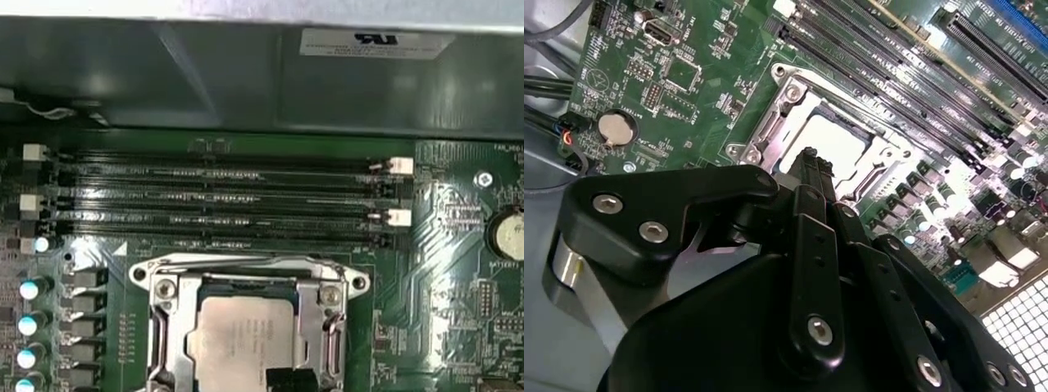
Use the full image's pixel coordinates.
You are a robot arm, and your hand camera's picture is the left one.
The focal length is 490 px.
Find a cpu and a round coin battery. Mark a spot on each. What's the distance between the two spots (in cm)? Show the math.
Cpu: at (235, 345), depth ≈ 20.1 cm
Round coin battery: at (515, 235), depth ≈ 20.4 cm
Offset in the image plane ≈ 12.5 cm
Depth offset = 20.4 − 20.1 = 0.3 cm
Distance = √(offset in the image plane² + depth offset²) = √(12.5² + 0.3²) = 12.5 cm
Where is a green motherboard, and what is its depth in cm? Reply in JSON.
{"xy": [463, 304], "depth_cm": 20.9}
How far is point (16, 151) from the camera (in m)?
0.212
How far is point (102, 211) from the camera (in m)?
0.209
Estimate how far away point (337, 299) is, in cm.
20.4
